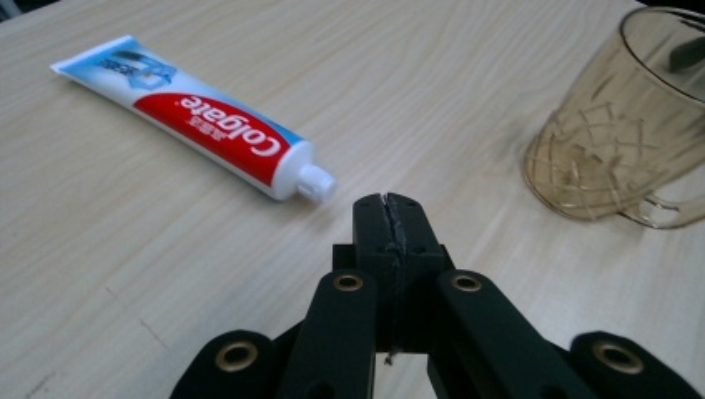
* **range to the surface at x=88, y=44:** 270 mm
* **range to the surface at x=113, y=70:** 235 mm
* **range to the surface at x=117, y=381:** 161 mm
